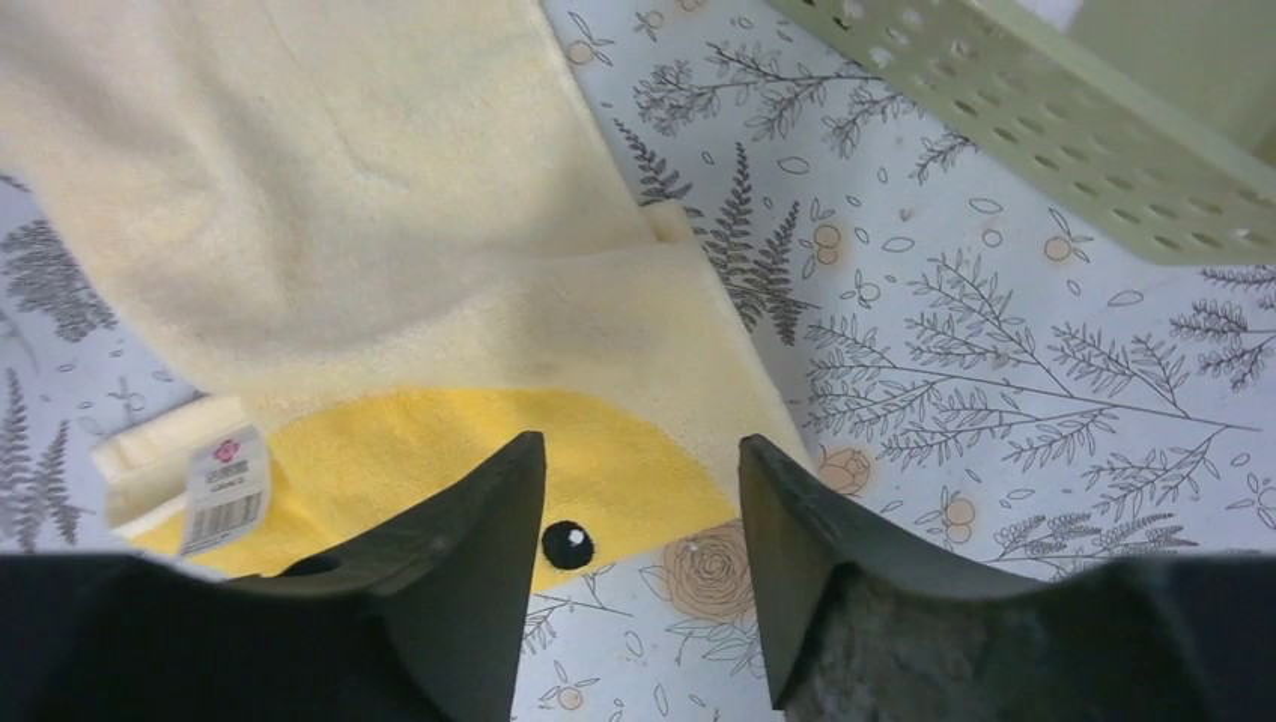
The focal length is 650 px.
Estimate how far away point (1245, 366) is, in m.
0.222
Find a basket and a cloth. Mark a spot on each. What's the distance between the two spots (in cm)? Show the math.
Basket: at (1118, 109), depth ≈ 14.3 cm
Cloth: at (348, 218), depth ≈ 23.4 cm
Offset across the image ≈ 21.2 cm
Depth offset = 23.4 - 14.3 = 9.1 cm
Straight-line distance = √(offset across the image² + depth offset²) = √(21.2² + 9.1²) = 23.1 cm
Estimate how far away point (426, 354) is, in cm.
20.0
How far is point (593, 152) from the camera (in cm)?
22.7
